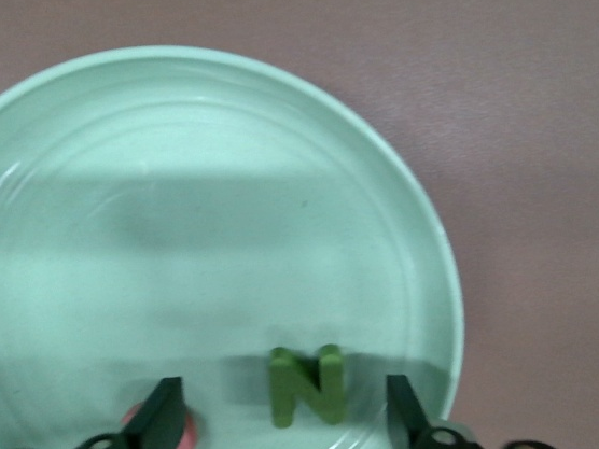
The depth of point (521, 190) is 15.9 centimeters.
The depth of point (310, 54) is 15.5 centimeters.
The depth of point (83, 162) is 15.7 centimeters.
The depth of point (381, 4) is 15.2 centimeters.
The depth of point (94, 117) is 15.0 centimeters.
